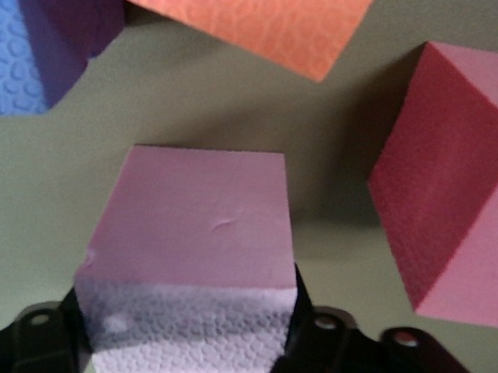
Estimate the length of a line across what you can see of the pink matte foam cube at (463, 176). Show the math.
True size ≈ 8.0 cm
Edges: (463, 48), (463, 321)
Size in the image = 321 − 48 = 273 px
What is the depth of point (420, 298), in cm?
11.4
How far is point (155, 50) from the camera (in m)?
0.14
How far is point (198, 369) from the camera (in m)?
0.13
